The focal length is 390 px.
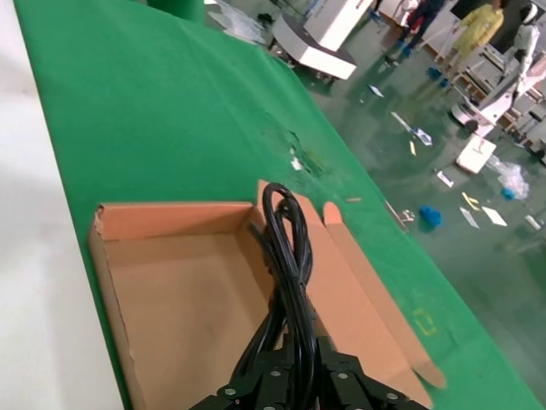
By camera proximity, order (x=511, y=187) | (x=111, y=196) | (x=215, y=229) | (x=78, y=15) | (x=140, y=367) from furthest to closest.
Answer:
(x=511, y=187), (x=78, y=15), (x=215, y=229), (x=111, y=196), (x=140, y=367)

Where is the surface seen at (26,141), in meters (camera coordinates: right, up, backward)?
(-0.256, 0.066, -0.406)

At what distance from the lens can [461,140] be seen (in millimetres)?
4635

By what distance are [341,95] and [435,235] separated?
1.524 meters

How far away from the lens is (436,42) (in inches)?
268.76

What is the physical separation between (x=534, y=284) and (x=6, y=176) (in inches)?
140.59

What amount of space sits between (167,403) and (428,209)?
8.275 feet

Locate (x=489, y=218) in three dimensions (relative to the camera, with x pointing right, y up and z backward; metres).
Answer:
(1.931, -0.124, -3.379)

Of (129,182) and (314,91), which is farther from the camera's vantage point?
(314,91)

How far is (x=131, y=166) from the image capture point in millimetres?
466

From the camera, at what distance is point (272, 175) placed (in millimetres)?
622

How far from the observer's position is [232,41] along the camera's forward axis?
916 millimetres

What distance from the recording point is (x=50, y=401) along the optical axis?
10.67 inches

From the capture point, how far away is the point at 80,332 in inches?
12.25

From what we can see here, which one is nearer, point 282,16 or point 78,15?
point 78,15

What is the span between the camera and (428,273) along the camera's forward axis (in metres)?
0.675

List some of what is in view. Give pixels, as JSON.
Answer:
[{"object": "cord", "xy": [287, 252]}]

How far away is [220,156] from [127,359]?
0.350 meters
